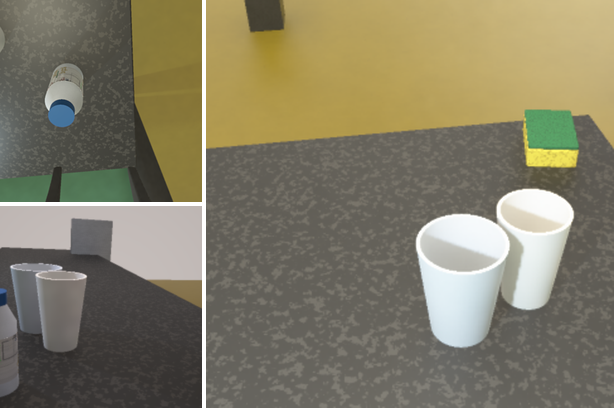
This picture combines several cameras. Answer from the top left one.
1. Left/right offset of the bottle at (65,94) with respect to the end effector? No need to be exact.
Left: 1 in
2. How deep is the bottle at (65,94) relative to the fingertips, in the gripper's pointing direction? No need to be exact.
5 in
